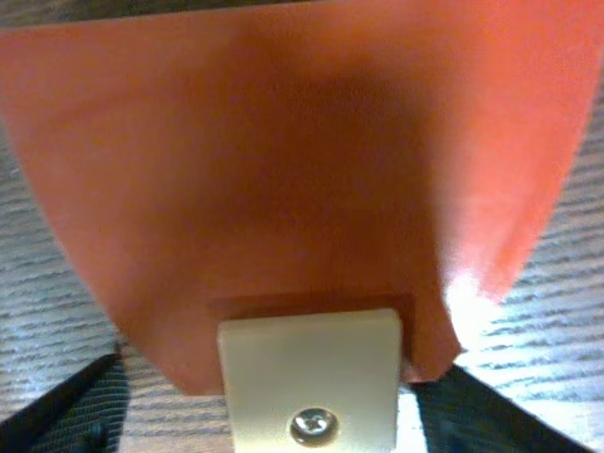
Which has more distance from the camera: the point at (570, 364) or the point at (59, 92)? the point at (570, 364)
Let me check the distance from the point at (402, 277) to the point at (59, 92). around 68 millimetres
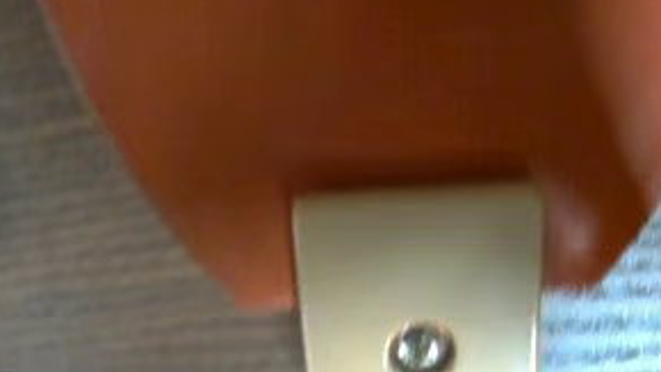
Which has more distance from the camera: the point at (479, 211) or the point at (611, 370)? the point at (611, 370)
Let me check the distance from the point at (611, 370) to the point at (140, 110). around 89 millimetres
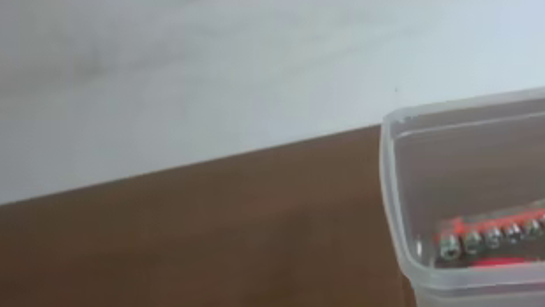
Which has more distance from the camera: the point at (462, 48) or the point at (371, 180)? the point at (462, 48)
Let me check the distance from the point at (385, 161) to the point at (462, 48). around 329 millimetres
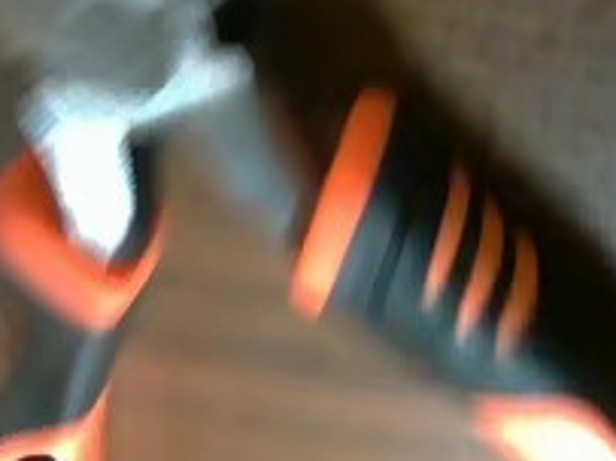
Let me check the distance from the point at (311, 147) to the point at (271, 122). around 4 millimetres
